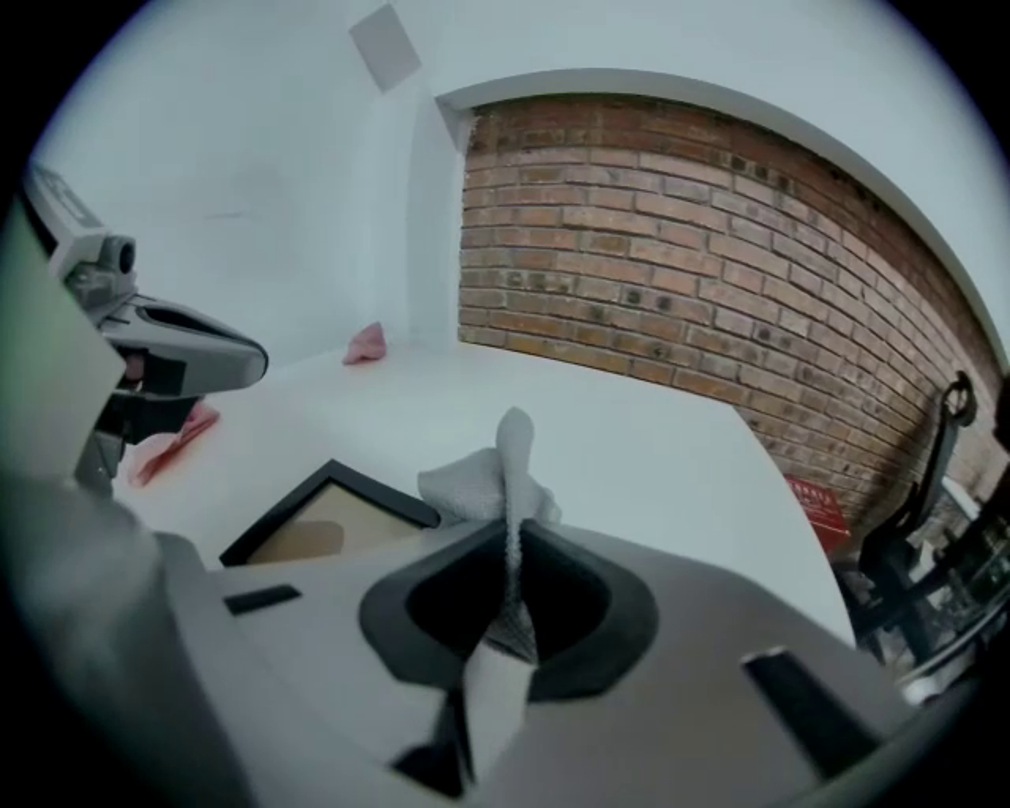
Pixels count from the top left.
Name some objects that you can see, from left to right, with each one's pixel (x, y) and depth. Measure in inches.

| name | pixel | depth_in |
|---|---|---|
| pink cloth | [370, 344] | 16.0 |
| black picture frame | [406, 507] | 5.5 |

